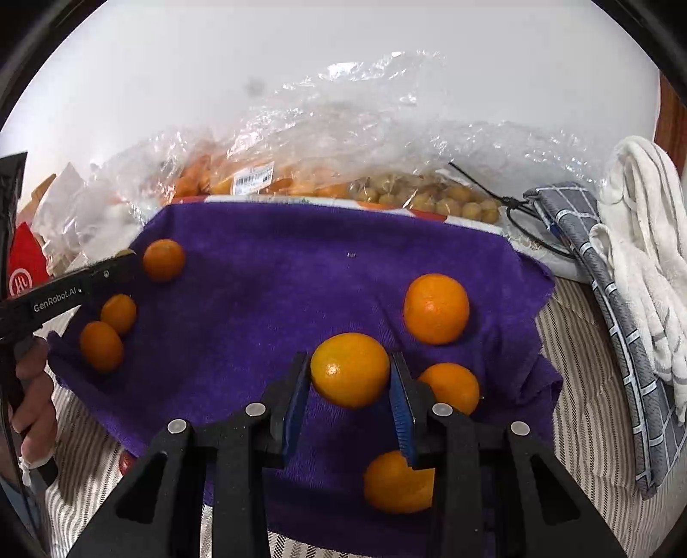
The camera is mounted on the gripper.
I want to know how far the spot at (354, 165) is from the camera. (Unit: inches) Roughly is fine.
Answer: 10in
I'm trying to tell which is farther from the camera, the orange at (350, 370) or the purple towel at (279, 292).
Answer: the purple towel
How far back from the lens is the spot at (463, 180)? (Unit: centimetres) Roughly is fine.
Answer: 25cm
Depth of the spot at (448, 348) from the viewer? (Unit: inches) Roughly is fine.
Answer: 6in
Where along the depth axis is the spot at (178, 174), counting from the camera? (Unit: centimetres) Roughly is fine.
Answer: 25cm
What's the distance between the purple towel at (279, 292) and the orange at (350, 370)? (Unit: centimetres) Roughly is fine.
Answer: 10cm
